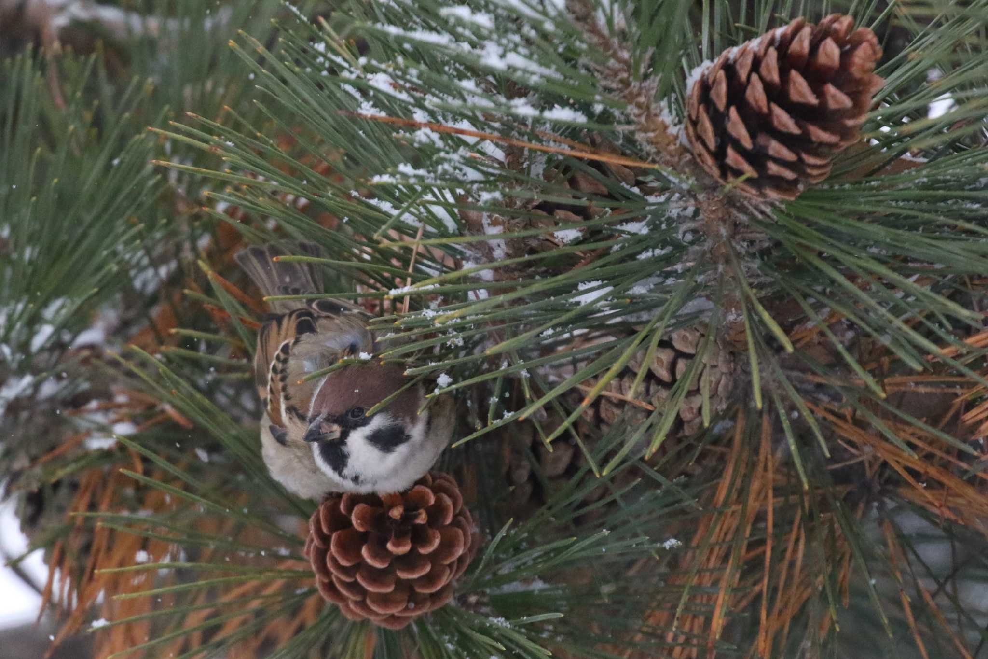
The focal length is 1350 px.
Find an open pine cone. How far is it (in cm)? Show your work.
Position in the image: (783, 105)
Endpoints: (704, 166), (873, 35)
Apparent size = sqrt((873 - 704)**2 + (166 - 35)**2) = 214 px
Actual size ~ 5.5 cm
Depth = focal length * actual size / apparent size = 1350 * 5.5 / 214 = 34.7 cm
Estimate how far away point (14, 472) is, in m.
0.516
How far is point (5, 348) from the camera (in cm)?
51.1
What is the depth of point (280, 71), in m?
0.399
